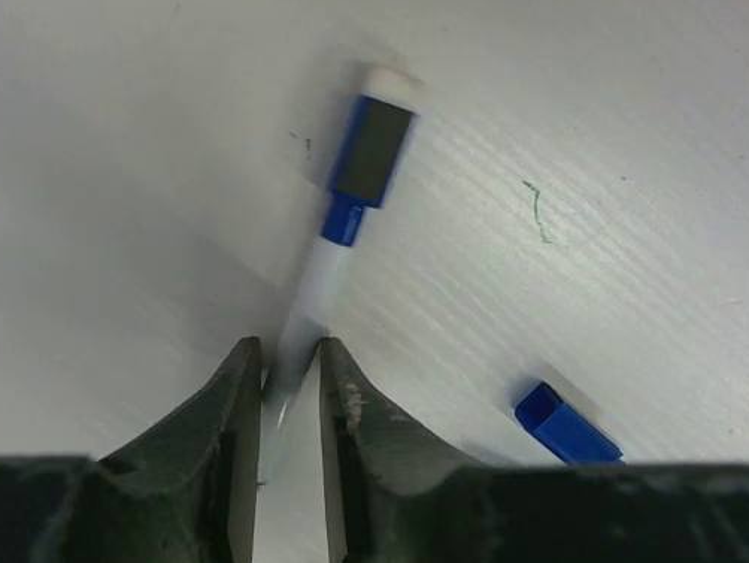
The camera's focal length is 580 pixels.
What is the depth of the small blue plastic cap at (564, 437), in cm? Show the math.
Real span ≈ 1.2 cm
Edge pixels: (552, 451), (583, 417)
Apparent span = √((583 − 552)² + (451 − 417)²) = 46 px
Distance = focal length × real span / apparent span = 580 × 1.2 / 46 = 15.1 cm
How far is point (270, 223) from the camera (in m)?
0.14
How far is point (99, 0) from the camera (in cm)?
12.8
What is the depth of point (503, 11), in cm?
12.9
